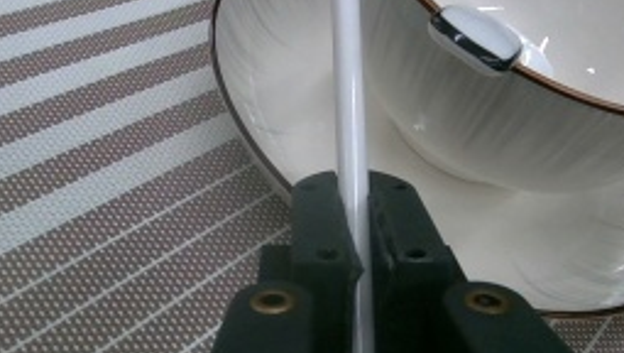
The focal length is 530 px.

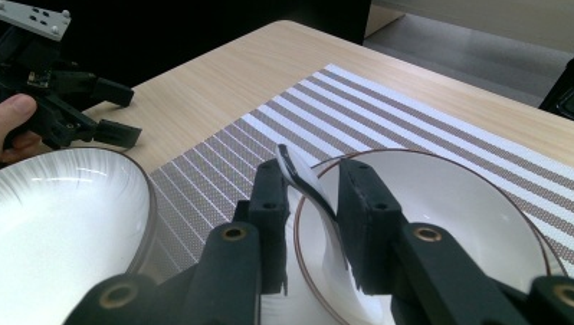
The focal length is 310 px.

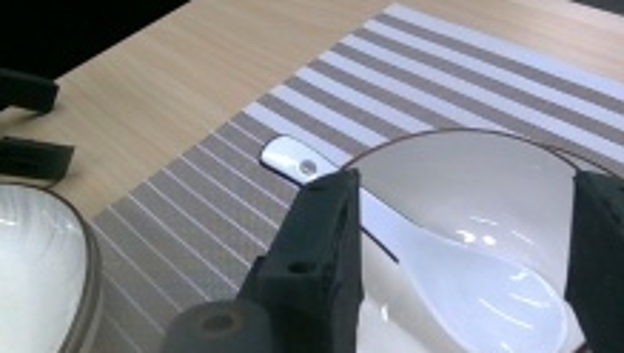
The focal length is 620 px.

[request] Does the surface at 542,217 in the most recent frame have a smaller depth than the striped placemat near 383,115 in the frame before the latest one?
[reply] yep
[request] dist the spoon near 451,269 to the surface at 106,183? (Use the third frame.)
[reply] 9.7 inches
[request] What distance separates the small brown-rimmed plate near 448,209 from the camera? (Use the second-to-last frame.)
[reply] 7.4 inches
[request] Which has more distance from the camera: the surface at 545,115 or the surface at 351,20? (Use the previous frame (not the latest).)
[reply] the surface at 351,20
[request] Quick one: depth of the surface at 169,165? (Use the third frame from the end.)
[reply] 6.7 inches
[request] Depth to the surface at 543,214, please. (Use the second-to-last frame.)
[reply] 9.3 inches
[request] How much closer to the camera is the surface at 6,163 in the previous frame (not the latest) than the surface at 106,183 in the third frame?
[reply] 4.4 inches
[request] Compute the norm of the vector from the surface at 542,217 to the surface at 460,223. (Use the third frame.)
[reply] 1.4 inches
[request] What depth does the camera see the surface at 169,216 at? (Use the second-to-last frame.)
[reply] 10.4 inches
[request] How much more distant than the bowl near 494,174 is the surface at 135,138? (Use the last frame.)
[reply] 7.2 inches
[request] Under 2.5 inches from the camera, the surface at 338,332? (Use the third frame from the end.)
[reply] nope
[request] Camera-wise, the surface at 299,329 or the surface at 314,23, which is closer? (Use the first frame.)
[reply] the surface at 299,329
